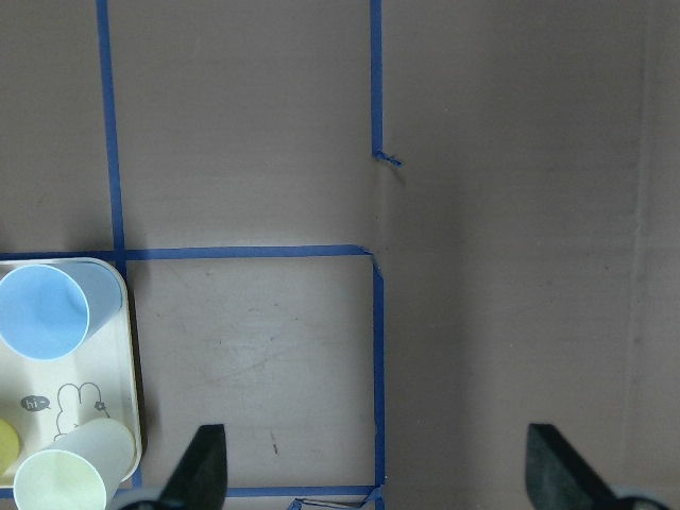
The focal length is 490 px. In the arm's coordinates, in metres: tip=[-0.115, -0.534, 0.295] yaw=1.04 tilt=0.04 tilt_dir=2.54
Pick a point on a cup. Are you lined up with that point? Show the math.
Cup: at (55, 305)
Spot straight below the gripper: (357, 293)
Offset right in the image ≈ -0.274 m
Offset up in the image ≈ -0.003 m
Image right, in the arm's axes = (cos(yaw), sin(yaw)) = (cos(1.04), sin(1.04)) = (0.506, 0.862)
Image up, in the arm's axes = (-sin(yaw), cos(yaw)) = (-0.862, 0.506)
Move = offset right * image right + offset up * image up = -0.274 * (0.506, 0.862) + (-0.003) * (-0.862, 0.506) = (-0.136, -0.238) m
New position = tip + move = (-0.115, -0.534) + (-0.136, -0.238) = (-0.251, -0.772) m
Length of the move = sqrt((-0.136)^2 + (-0.238)^2) = 0.274 m
Lined up (within 0.02 m)? 0.274 >= 0.02, so no
